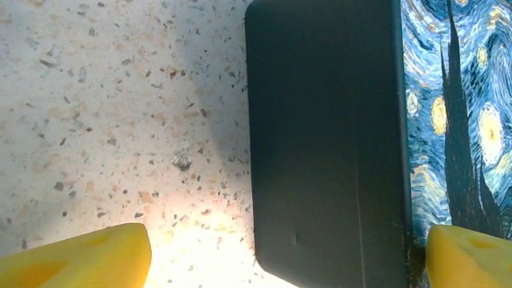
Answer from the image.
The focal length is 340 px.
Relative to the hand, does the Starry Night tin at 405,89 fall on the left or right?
Right.

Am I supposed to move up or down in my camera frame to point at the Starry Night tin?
Up.

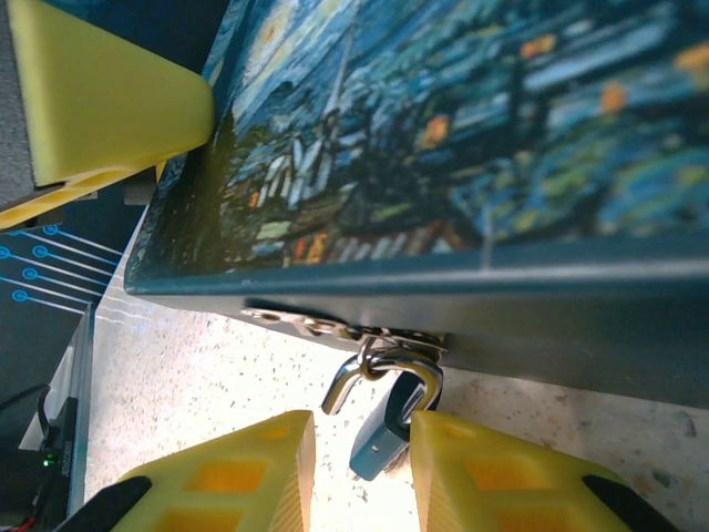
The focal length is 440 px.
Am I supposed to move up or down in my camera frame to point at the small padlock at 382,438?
Down.

